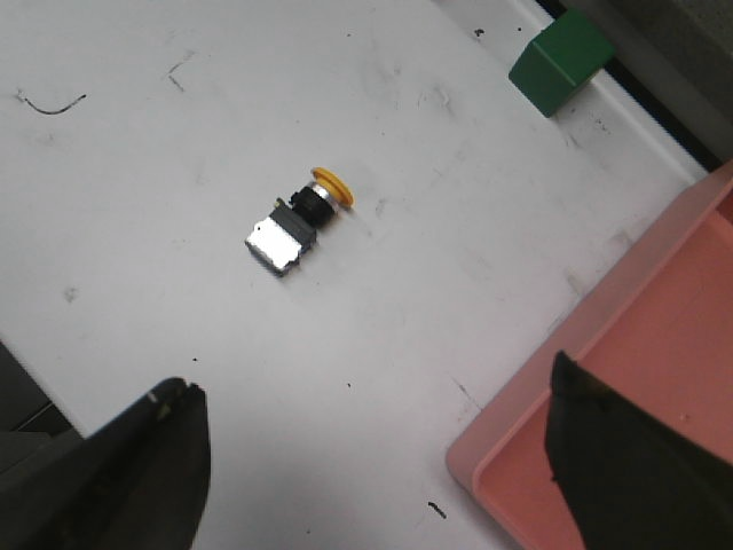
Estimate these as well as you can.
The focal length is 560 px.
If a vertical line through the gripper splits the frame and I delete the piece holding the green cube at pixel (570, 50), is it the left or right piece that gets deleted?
Right.
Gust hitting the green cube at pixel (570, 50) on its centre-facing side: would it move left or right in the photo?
Right.
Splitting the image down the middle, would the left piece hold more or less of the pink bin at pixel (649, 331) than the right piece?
Less.
